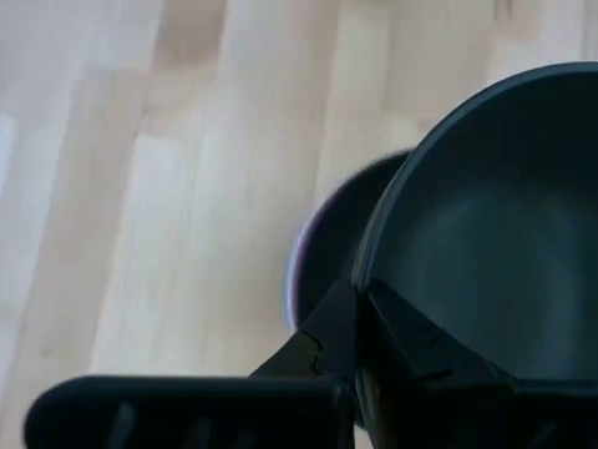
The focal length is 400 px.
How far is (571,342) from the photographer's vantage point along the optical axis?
14.4 cm

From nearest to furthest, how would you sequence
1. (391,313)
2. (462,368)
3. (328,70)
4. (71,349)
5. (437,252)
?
(462,368)
(391,313)
(437,252)
(71,349)
(328,70)

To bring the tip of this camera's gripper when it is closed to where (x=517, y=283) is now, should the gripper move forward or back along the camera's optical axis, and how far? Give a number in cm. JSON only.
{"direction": "forward", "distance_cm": 3.7}

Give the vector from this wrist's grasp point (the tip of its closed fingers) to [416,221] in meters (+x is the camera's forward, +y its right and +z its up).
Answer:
(0.026, 0.024, 0.021)

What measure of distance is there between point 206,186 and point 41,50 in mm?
160

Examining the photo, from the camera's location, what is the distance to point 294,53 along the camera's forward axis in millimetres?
340

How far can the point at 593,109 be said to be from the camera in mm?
126

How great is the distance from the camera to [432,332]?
0.237 ft

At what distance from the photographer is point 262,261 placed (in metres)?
0.315

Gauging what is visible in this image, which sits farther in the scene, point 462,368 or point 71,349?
point 71,349

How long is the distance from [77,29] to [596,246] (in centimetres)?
36.9

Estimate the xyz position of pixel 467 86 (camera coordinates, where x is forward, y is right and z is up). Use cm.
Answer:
(35.7, 15.3, 12.5)

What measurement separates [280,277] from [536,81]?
0.761 ft

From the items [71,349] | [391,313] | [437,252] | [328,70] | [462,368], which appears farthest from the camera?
[328,70]

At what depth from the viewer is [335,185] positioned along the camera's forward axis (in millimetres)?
330

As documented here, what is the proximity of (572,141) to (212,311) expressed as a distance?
25.2 cm

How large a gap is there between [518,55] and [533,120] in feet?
0.991

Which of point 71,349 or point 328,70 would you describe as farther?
point 328,70

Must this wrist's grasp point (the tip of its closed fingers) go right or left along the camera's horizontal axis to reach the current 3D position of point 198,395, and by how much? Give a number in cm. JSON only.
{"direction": "left", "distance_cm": 2.5}

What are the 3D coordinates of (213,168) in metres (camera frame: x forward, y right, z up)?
(0.319, -0.066, 0.043)

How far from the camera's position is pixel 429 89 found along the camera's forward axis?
0.351 m

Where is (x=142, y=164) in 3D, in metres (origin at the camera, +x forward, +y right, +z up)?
(0.313, -0.118, 0.046)

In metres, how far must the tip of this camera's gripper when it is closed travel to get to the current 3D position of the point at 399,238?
0.032

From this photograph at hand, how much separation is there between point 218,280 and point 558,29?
396 millimetres

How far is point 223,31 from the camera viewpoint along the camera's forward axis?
335mm

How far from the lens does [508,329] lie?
14.4 centimetres

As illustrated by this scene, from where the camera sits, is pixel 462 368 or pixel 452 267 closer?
pixel 462 368
